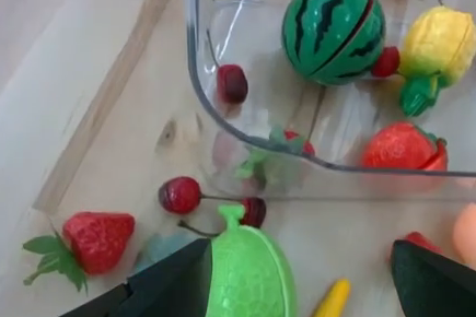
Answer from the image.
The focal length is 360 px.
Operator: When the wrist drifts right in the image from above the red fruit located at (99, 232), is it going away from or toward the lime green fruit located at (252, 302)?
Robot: Toward.
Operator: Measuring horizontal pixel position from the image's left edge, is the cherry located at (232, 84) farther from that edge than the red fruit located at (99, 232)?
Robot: Yes.
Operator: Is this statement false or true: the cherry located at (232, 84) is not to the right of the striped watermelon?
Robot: True.
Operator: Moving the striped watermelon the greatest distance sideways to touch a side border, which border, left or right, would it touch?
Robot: Left.
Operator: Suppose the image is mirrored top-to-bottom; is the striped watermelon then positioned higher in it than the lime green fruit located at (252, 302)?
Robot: No.
